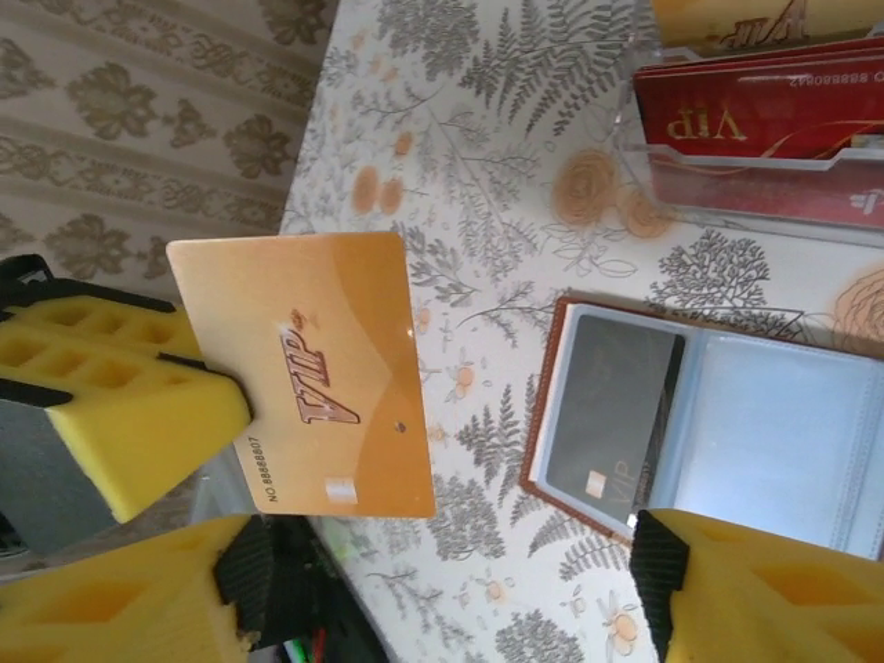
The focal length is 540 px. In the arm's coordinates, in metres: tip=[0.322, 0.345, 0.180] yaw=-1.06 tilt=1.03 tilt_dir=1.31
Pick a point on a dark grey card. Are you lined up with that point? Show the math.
Dark grey card: at (608, 415)
Spot straight below the gripper: (777, 483)
Error right in the image ≈ -0.066 m
Error up in the image ≈ 0.027 m
Image right, in the arm's axes = (cos(yaw), sin(yaw)) = (cos(-1.06), sin(-1.06)) = (0.489, -0.872)
Image up, in the arm's axes = (-sin(yaw), cos(yaw)) = (0.872, 0.489)
Move = error right × image right + error up × image up = -0.066 × (0.489, -0.872) + 0.027 × (0.872, 0.489) = (-0.009, 0.071) m
Target = tip + move = (0.322, 0.345) + (-0.009, 0.071) = (0.313, 0.416) m
Length of the move = √((-0.009)² + 0.071²) = 0.072 m
Lined up (within 0.02 m)? 0.072 ≥ 0.02, so no
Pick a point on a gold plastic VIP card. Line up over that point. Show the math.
Gold plastic VIP card: at (303, 373)
Spot straight below the gripper: (777, 483)
Error right in the image ≈ -0.048 m
Error up in the image ≈ 0.033 m
Image right, in the arm's axes = (cos(yaw), sin(yaw)) = (cos(-1.06), sin(-1.06)) = (0.489, -0.872)
Image up, in the arm's axes = (-sin(yaw), cos(yaw)) = (0.872, 0.489)
Move = error right × image right + error up × image up = -0.048 × (0.489, -0.872) + 0.033 × (0.872, 0.489) = (0.005, 0.058) m
Target = tip + move = (0.322, 0.345) + (0.005, 0.058) = (0.327, 0.403) m
Length of the move = √(0.005² + 0.058²) = 0.058 m
Lined up before moving (within 0.02 m)? 0.058 ≥ 0.02, so no
